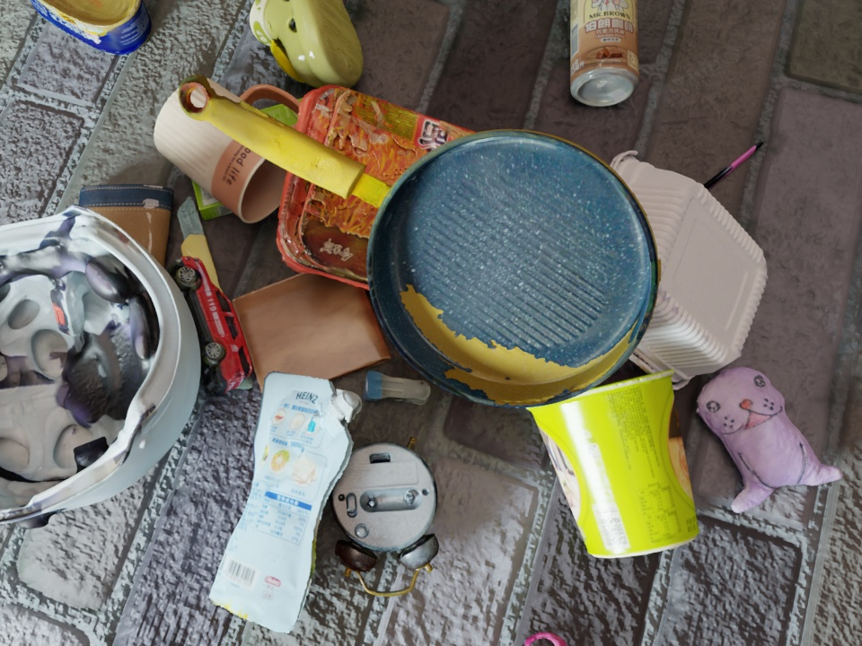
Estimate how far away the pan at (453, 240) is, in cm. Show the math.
Edges: (189, 116), (630, 189)
Real span ≈ 31.2 cm
Apparent span = √((630 - 189)² + (189 - 116)²) = 447 px
Focal length ≈ 820 px
Depth = focal length × real span / apparent span = 820 × 31.2 / 447 = 57.2 cm
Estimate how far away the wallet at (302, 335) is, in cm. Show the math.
Edges: (249, 351), (373, 310)
Real span ≈ 11.3 cm
Apparent span = √((373 - 249)² + (351 - 310)²) = 131 px
Depth = focal length × real span / apparent span = 820 × 11.3 / 131 = 70.7 cm
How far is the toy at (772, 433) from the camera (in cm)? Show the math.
Edges: (719, 372), (764, 501)
Real span ≈ 10.7 cm
Apparent span = √((764 - 719)² + (501 - 372)²) = 137 px
Depth = focal length × real span / apparent span = 820 × 10.7 / 137 = 64.0 cm
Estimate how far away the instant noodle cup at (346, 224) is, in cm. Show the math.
Edges: (393, 103), (331, 279)
Real span ≈ 15.6 cm
Apparent span = √((393 - 331)² + (279 - 103)²) = 187 px
Depth = focal length × real span / apparent span = 820 × 15.6 / 187 = 68.4 cm
